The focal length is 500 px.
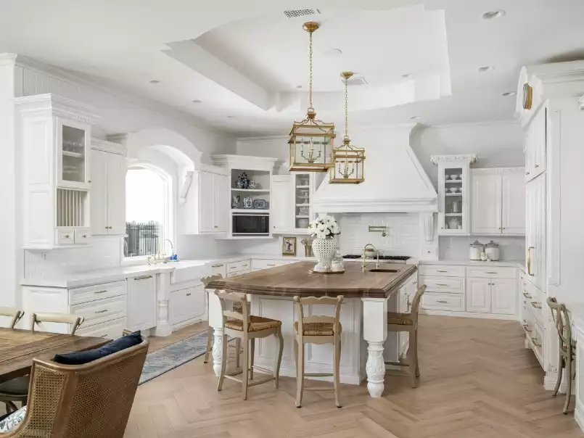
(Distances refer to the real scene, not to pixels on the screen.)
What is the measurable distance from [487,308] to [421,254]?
1.24m

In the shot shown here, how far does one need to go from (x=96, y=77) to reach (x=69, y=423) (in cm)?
418

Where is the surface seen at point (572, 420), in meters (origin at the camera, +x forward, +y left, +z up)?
(3.55, -2.00, -1.44)

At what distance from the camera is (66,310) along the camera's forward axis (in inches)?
183

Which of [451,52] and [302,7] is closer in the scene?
[302,7]

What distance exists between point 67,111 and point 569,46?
4.50 metres

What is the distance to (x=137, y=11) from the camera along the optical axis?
3629 millimetres

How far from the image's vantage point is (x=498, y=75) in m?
5.17

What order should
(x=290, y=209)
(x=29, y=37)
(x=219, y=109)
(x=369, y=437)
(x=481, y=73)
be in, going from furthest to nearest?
(x=290, y=209) → (x=219, y=109) → (x=481, y=73) → (x=29, y=37) → (x=369, y=437)

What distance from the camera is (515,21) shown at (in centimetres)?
377

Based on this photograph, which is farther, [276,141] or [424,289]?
[276,141]

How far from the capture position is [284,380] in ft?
14.5

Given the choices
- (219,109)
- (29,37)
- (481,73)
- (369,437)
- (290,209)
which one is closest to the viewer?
(369,437)

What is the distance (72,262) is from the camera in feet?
17.4

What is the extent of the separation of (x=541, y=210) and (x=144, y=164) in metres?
4.85

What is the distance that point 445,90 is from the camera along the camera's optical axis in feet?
19.7

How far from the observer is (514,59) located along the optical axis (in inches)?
183

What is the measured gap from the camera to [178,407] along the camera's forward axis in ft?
12.4

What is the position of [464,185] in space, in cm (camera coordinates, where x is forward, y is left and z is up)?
(742, -257, 50)

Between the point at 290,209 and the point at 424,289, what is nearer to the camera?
the point at 424,289

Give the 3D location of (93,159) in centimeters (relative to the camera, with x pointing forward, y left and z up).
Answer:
(527, 210, 62)

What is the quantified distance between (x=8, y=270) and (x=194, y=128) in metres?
3.67

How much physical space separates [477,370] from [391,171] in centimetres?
363
